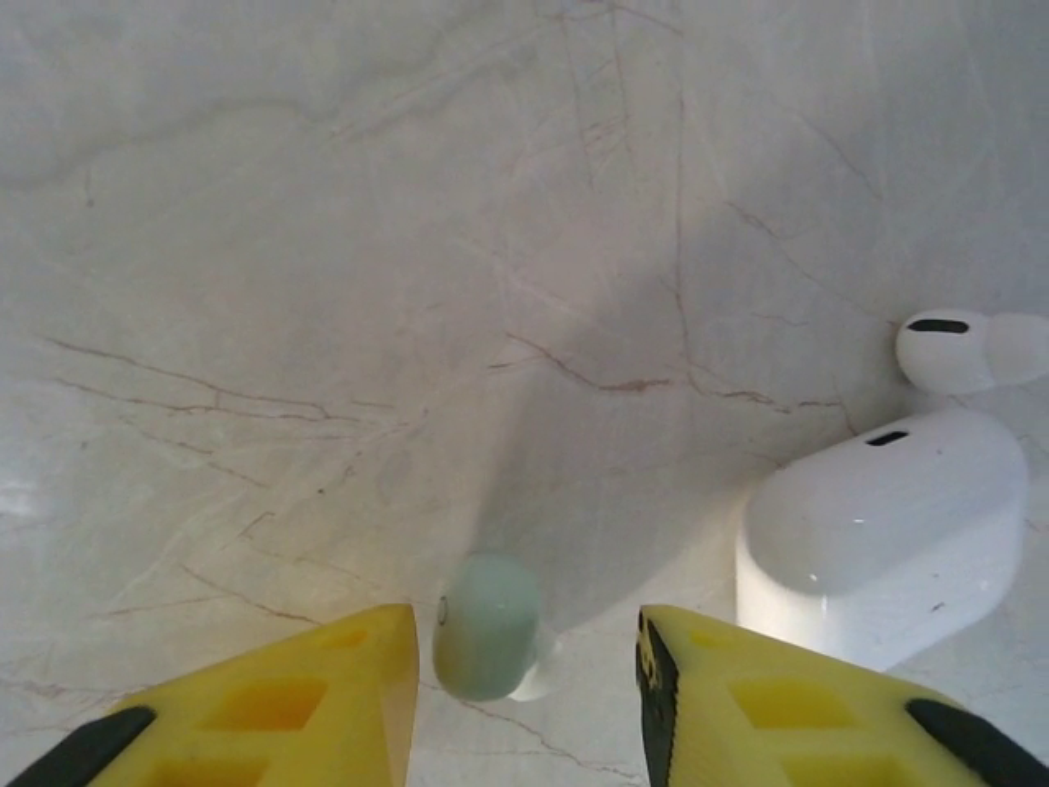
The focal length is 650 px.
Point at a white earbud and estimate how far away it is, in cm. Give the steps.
Pixel: (967, 350)
Opposite edges: (971, 312), (971, 392)
Span in the image = 392 − 312 = 80 px
Real span ≈ 1.4 cm
Distance = focal length × real span / span in the image = 650 × 1.4 / 80 = 11.4 cm
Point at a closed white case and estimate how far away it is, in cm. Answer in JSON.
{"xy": [885, 533], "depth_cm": 10.4}
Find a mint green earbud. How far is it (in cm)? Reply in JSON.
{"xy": [489, 628], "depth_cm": 9.2}
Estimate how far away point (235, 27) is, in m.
0.07
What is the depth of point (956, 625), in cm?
11.9
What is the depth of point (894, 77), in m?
0.10
